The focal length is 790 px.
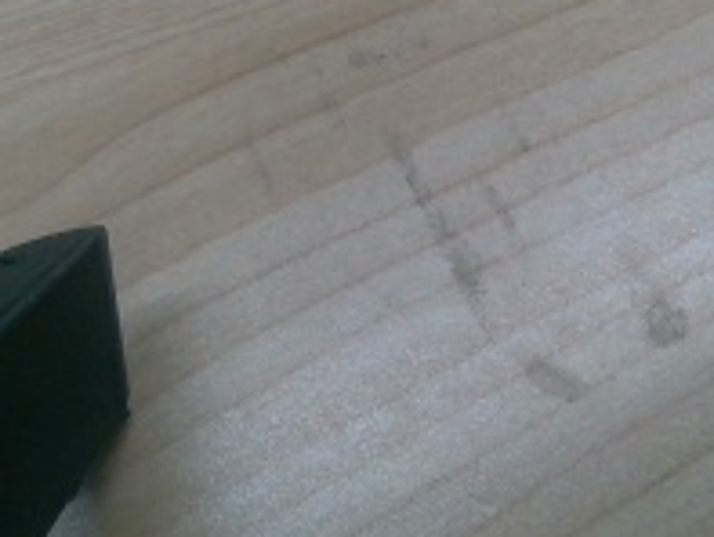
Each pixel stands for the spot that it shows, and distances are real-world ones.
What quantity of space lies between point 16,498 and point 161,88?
69 mm

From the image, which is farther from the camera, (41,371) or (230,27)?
(230,27)

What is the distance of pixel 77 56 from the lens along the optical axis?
125mm

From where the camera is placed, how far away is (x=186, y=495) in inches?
3.99

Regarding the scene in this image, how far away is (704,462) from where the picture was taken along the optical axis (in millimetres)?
98

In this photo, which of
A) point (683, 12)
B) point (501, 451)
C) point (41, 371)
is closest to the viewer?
point (41, 371)

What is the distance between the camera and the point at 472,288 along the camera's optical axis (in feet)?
0.355

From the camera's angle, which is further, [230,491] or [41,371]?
[230,491]

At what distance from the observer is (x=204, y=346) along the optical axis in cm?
10.8

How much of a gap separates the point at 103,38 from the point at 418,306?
0.067 m

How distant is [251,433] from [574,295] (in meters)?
0.046

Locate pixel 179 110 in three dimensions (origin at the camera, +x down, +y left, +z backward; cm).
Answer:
(-2.4, 2.7, -12.1)

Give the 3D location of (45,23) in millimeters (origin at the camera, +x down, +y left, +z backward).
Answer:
(-39, 50, -128)

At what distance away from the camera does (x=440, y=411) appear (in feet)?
0.337

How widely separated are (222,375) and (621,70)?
7.5 cm

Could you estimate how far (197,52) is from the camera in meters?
0.124

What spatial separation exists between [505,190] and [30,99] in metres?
0.074

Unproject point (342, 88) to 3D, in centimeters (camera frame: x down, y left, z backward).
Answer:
(-2.8, 0.2, -12.0)

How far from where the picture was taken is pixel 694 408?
10.0 cm

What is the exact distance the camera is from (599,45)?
0.395 feet

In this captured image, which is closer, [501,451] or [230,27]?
[501,451]

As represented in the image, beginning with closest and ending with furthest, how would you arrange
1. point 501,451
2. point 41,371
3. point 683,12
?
point 41,371 → point 501,451 → point 683,12
